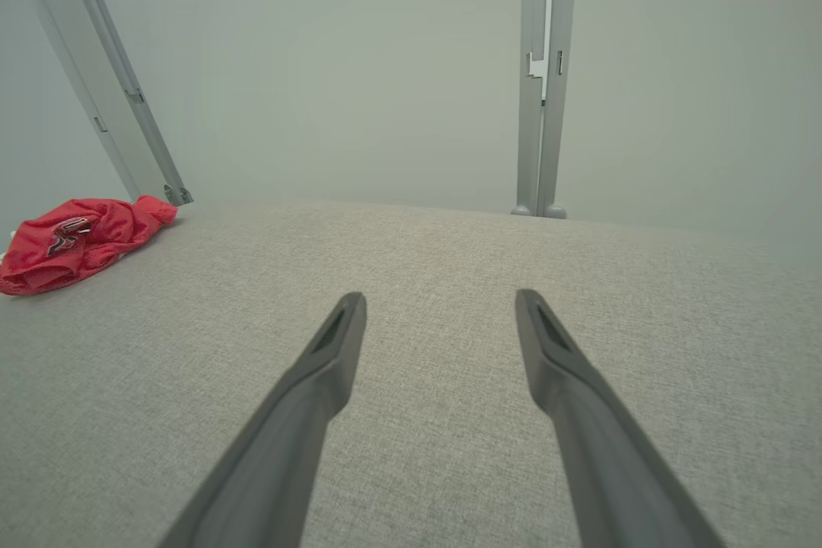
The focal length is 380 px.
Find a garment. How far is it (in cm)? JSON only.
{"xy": [66, 244], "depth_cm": 39.1}
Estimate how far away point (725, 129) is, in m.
0.553
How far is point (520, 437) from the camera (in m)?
0.194
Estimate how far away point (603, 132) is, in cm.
62.6
